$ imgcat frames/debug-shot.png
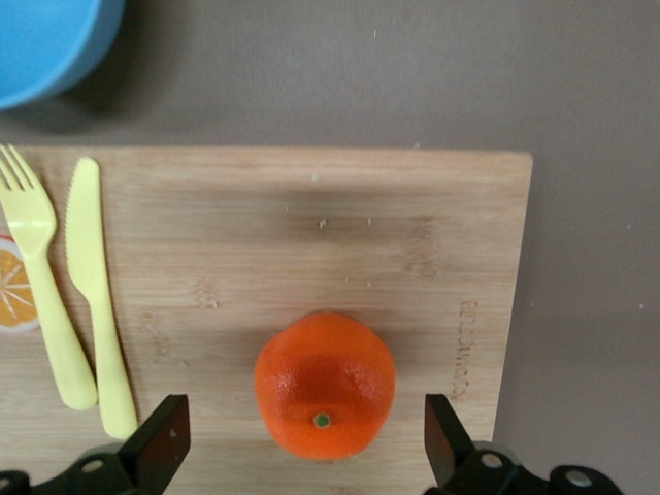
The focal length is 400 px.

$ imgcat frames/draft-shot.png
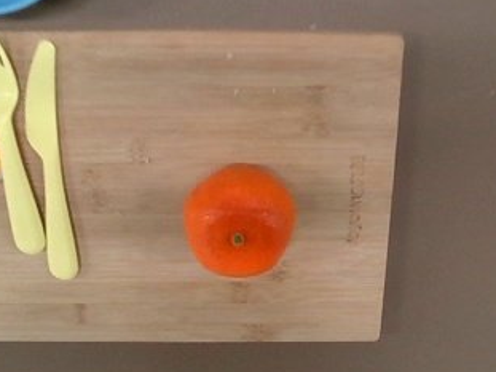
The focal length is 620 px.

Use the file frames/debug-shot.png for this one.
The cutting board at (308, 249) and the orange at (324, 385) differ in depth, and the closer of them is the orange.
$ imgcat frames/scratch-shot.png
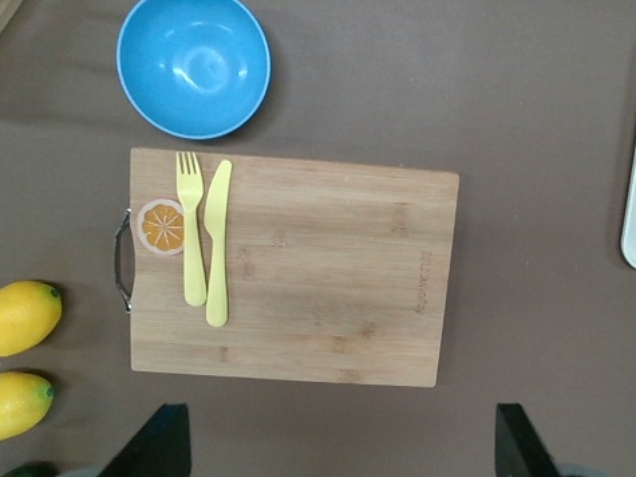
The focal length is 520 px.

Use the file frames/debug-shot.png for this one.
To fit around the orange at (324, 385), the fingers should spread 7.3 centimeters.
